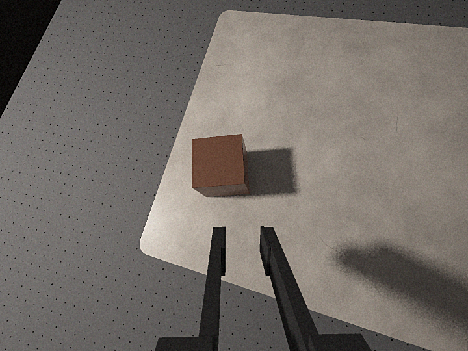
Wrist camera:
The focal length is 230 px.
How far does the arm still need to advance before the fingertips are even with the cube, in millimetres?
65
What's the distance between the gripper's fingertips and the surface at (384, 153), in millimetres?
178
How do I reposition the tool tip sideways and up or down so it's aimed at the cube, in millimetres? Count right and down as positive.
(-16, -35)
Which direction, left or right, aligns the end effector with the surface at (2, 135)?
left
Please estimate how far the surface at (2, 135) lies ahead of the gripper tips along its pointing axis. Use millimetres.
191
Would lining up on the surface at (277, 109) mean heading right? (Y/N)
Y
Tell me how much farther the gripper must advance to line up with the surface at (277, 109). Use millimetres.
135
